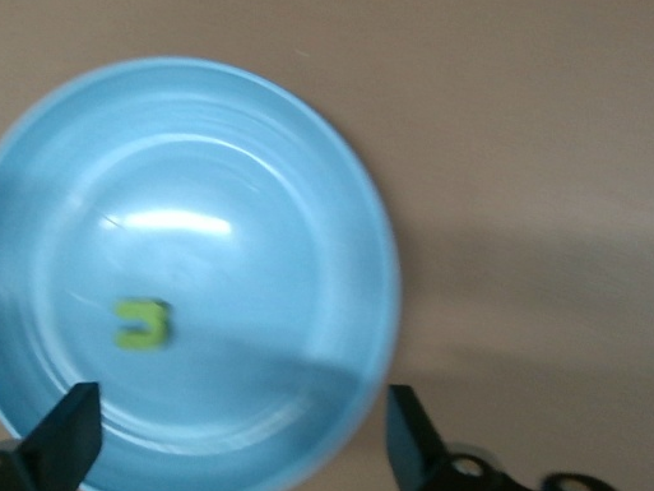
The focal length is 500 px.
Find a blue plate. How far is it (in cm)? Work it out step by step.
Location: (175, 239)
Opposite edges: (0, 143), (357, 425)
Span in pixels = sqrt((357 - 0)^2 + (425 - 143)^2) = 455 px
True span ≈ 19.8 cm
Distance from the camera = focal length * true span / span in pixels = 500 * 19.8 / 455 = 21.8 cm
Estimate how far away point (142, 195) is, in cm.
23.5
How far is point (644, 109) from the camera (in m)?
0.211
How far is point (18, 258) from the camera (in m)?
0.234
